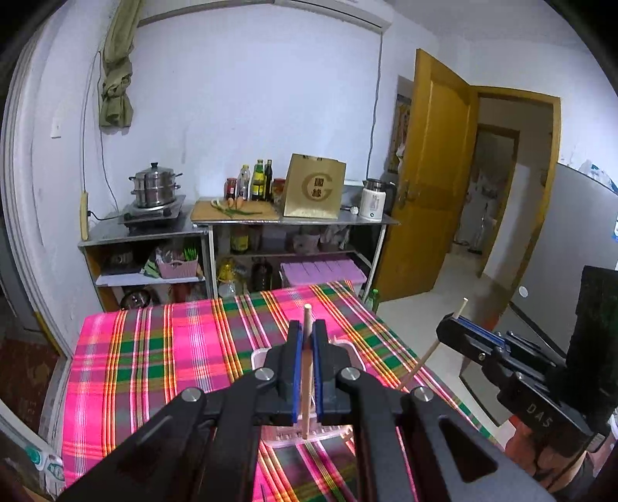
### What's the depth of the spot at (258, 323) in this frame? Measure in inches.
21.4 inches.

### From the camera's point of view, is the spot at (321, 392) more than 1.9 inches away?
Yep.

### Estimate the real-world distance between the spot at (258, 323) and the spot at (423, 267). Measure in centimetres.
172.8 centimetres.

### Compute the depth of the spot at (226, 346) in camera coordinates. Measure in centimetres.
46.6 centimetres.

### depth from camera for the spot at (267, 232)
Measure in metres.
1.513 metres.

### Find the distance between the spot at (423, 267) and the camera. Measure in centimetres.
185.9 centimetres.

